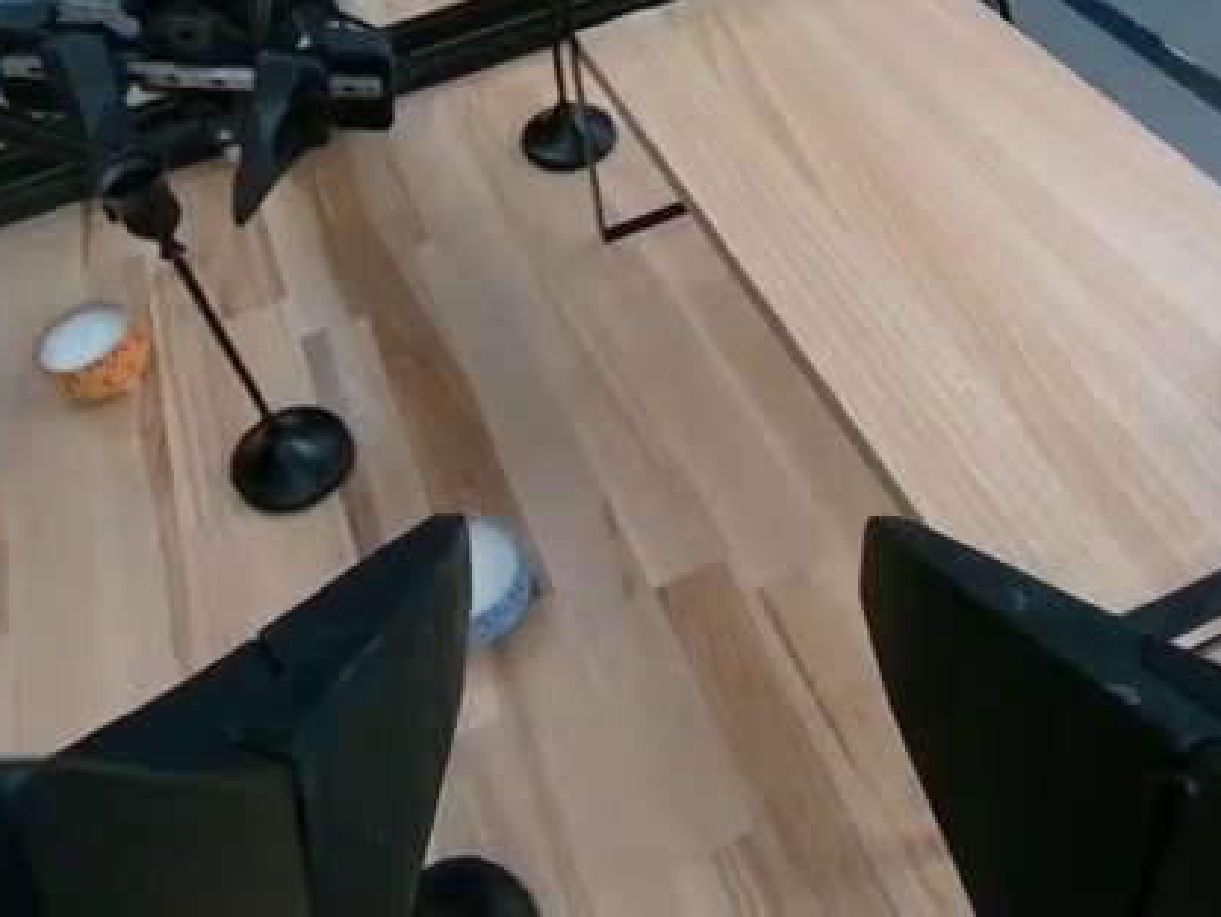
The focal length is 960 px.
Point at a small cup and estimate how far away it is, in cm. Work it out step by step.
Pixel: (92, 346)
Opposite edges: (58, 389), (131, 316)
Size in the image = sqrt((131 - 58)**2 + (389 - 316)**2) = 103 px
Physical size ~ 6.0 cm
Distance = focal length * physical size / size in the image = 960 * 6.0 / 103 = 55.9 cm
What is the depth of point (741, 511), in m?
0.501
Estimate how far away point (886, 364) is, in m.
0.362
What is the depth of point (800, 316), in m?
0.381
